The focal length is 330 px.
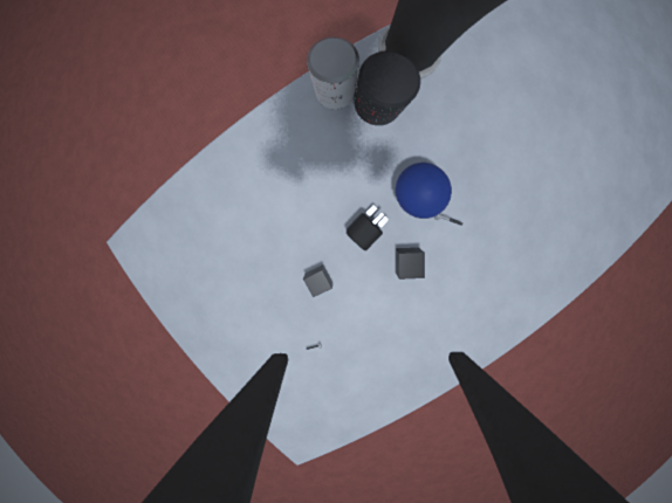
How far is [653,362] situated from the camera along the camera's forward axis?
149.6 cm

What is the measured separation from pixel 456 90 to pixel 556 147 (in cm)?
19.3

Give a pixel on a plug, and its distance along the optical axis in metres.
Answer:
[365,229], 0.414 metres

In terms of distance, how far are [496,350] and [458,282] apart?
154 mm

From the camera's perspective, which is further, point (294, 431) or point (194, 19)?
point (194, 19)

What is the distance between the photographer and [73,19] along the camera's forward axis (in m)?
1.088

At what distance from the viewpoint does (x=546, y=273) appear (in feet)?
1.535

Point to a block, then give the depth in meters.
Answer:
(317, 281), 0.443 meters

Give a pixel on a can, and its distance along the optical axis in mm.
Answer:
[385,87], 303 mm

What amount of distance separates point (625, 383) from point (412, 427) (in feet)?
5.284

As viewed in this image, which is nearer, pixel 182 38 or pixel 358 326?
pixel 358 326

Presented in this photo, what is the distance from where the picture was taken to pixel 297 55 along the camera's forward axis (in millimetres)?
1175

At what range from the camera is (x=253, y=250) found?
1.530 feet

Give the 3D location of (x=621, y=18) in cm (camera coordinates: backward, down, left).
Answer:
(-35.4, -46.9, -56.8)

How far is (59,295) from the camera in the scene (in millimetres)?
1429

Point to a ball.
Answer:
(423, 190)

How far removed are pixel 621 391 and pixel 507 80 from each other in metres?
2.426

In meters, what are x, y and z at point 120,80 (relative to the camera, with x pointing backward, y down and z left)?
(-1.186, -0.813, 1.044)

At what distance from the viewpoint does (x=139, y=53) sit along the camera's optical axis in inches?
45.63

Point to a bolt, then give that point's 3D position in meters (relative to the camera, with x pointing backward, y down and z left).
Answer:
(447,219), at (-0.442, -0.045, -0.157)

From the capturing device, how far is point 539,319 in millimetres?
486

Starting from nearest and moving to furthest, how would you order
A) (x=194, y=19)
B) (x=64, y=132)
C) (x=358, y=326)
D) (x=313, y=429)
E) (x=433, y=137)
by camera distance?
1. (x=433, y=137)
2. (x=358, y=326)
3. (x=313, y=429)
4. (x=194, y=19)
5. (x=64, y=132)
